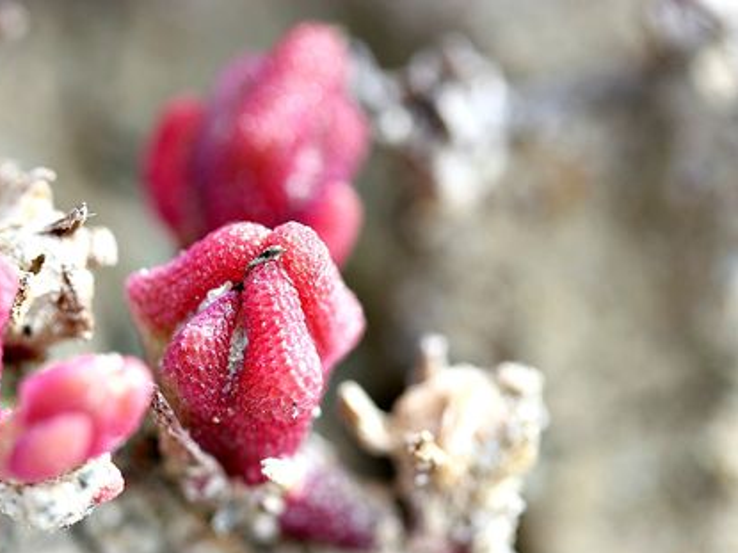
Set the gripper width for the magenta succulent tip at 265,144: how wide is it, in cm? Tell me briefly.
I'd say 1.1 cm.
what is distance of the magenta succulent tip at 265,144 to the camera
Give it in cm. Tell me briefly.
About 8.8 cm.
